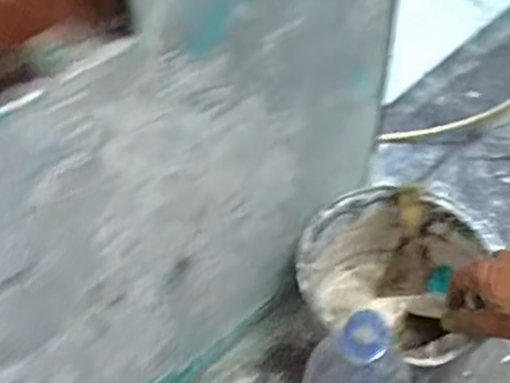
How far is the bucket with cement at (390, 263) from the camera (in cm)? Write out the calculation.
Edge pixels: (296, 251), (493, 251)
Real span ≈ 23.8 cm
Span in the image = 493 - 296 = 197 px
Focal length ≈ 650 px
Distance = focal length · real span / span in the image = 650 · 23.8 / 197 = 78.5 cm
